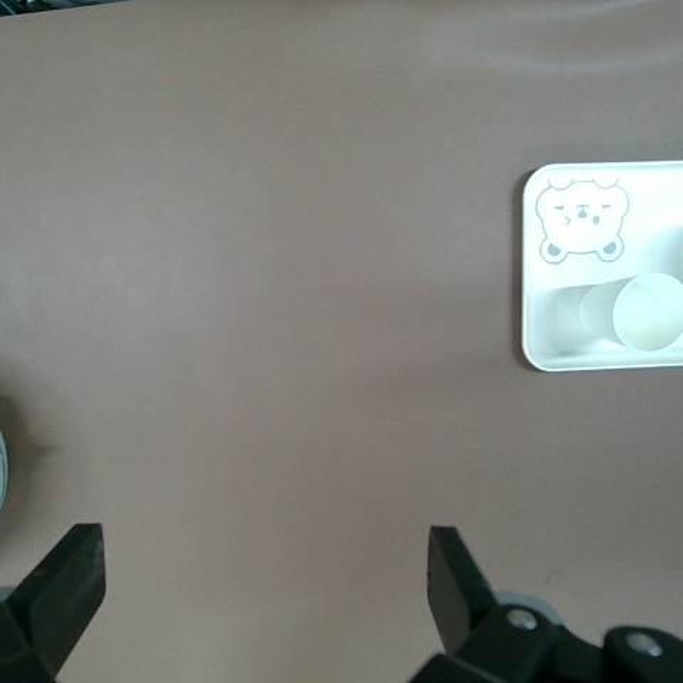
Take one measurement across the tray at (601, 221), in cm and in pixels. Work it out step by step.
Real size ~ 22.1 cm
Opposite edges: (636, 162), (636, 366)
Apparent size = 366 - 162 = 204 px
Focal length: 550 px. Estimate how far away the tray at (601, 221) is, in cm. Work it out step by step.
Distance from the camera = focal length * real size / apparent size = 550 * 22.1 / 204 = 59.6 cm
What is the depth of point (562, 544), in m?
0.634
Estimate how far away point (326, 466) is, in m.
0.616
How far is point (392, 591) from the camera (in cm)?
63.3
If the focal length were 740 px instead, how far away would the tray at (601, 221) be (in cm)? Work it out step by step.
Distance from the camera = focal length * real size / apparent size = 740 * 22.1 / 204 = 80.2 cm
